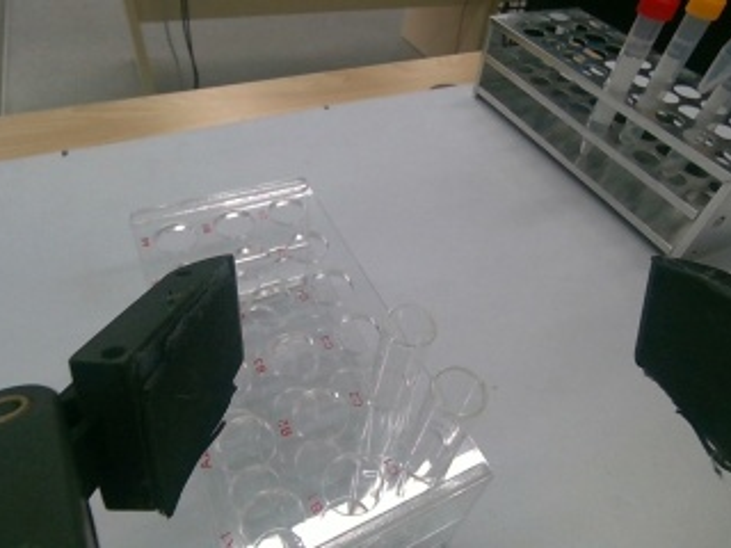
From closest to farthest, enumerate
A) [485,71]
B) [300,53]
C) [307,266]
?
[307,266]
[485,71]
[300,53]

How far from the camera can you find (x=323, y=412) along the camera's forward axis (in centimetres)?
15.9

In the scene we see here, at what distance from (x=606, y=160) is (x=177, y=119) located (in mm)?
349

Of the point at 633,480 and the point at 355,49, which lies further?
the point at 355,49

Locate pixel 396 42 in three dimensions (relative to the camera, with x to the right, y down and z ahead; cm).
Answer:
(14.1, -104.7, 222.8)

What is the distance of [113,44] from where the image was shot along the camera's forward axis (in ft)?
6.545

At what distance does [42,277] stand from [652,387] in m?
0.332

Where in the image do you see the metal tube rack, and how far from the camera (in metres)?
[645,149], 0.323 metres

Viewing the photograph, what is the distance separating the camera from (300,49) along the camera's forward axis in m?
2.080

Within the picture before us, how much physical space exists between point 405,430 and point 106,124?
1.264 ft

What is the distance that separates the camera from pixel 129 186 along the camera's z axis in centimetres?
33.3

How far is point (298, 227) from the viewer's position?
0.216 meters

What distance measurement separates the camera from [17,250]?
0.287 m

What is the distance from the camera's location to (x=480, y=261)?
12.21 inches

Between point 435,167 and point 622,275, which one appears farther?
point 435,167

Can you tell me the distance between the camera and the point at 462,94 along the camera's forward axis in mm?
463

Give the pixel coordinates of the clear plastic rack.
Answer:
(293, 377)

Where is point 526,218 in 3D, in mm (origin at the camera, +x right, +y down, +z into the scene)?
(113, -39, 343)
